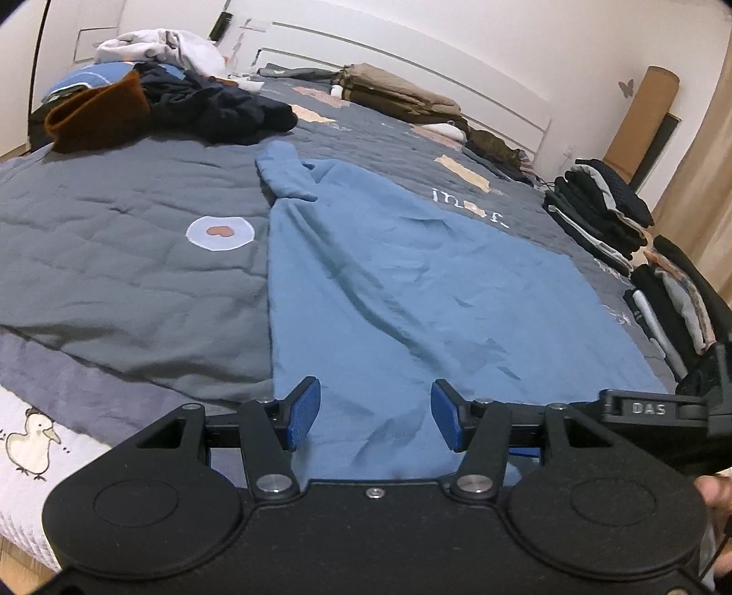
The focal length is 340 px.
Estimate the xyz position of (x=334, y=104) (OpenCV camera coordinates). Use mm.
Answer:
(-170, -797, 1206)

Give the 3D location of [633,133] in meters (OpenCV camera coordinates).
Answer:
(1.676, -1.106, 1.557)

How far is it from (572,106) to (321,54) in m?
1.578

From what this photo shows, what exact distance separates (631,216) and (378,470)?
113.5 centimetres

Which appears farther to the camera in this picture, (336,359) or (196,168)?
(196,168)

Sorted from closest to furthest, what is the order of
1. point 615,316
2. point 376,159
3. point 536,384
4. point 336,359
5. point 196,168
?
point 336,359 < point 536,384 < point 196,168 < point 615,316 < point 376,159

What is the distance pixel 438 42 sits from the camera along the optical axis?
4.763ft

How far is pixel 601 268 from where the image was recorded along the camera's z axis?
822 millimetres

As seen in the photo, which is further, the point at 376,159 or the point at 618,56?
the point at 618,56

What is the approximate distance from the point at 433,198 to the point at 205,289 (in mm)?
509

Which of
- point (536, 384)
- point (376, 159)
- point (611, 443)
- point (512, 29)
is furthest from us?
point (512, 29)

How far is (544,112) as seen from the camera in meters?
1.706

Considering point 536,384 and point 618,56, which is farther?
point 618,56

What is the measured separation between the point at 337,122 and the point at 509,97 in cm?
133.8

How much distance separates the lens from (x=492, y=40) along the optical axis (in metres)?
1.451

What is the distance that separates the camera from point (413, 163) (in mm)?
823

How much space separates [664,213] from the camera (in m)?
1.396

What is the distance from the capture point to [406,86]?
137.3cm

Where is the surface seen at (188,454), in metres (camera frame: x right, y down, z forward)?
(-0.045, 0.036, 0.067)

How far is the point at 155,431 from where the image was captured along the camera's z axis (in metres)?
0.077

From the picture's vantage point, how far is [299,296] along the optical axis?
26.5 centimetres

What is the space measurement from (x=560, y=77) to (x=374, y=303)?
2.227 m

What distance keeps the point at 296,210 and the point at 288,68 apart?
1.580 metres
